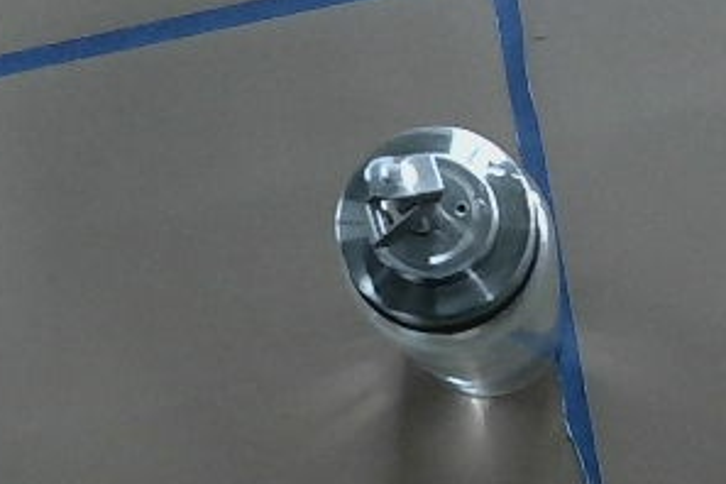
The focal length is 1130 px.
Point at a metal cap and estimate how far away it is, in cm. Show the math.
Location: (433, 226)
Endpoints: (436, 128), (436, 331)
Apparent size = 331 - 128 = 203 px
True size ≈ 5.4 cm
Depth = focal length × true size / apparent size = 1130 × 5.4 / 203 = 30.1 cm
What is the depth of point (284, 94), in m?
0.476
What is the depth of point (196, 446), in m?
0.458
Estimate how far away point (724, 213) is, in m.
0.439
